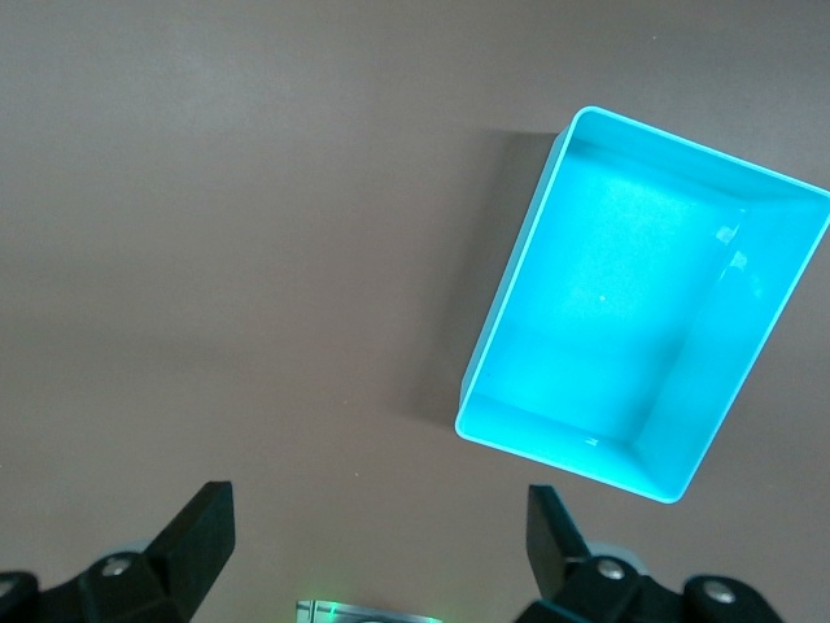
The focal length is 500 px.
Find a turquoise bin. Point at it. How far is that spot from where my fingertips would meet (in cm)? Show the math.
Where the fingertips would meet: at (385, 496), depth ≈ 16.4 cm
Turquoise bin: at (664, 249), depth ≈ 54.0 cm
Forward = object depth - fingertip depth = 54.0 - 16.4 = 37.6 cm
Right of the fingertips ≈ 27.7 cm
Down from the fingertips ≈ -12.9 cm
Distance = √(forward² + right² + down²) = √(37.6² + 27.7² + (-12.9)²) = 48.5 cm
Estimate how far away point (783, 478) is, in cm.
60.1
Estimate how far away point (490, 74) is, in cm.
50.6
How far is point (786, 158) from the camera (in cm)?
51.5
